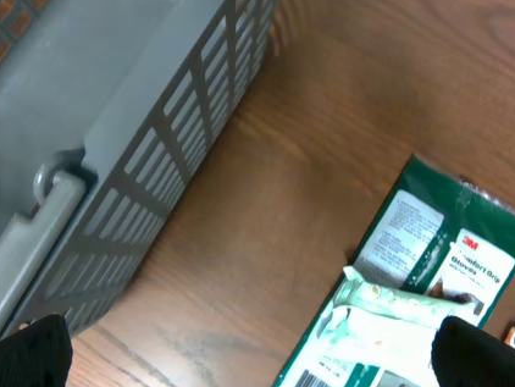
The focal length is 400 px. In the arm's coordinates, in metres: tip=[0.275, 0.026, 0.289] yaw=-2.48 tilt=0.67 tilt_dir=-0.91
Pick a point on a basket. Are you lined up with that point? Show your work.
Basket: at (51, 88)
Where the gripper would land, going straight down: (244, 299)
Error right in the image ≈ -0.200 m
Error up in the image ≈ 0.207 m
Image right, in the arm's axes = (cos(yaw), sin(yaw)) = (cos(-2.48), sin(-2.48)) = (-0.789, -0.614)
Image up, in the arm's axes = (-sin(yaw), cos(yaw)) = (0.614, -0.789)
Move = error right × image right + error up × image up = -0.200 × (-0.789, -0.614) + 0.207 × (0.614, -0.789) = (0.285, -0.041) m
New position = tip + move = (0.275, 0.026) + (0.285, -0.041) = (0.560, -0.015) m
Length of the move = √(0.285² + (-0.041)²) = 0.288 m
Lined up (within 0.02 m)? 0.288 ≥ 0.02, so no
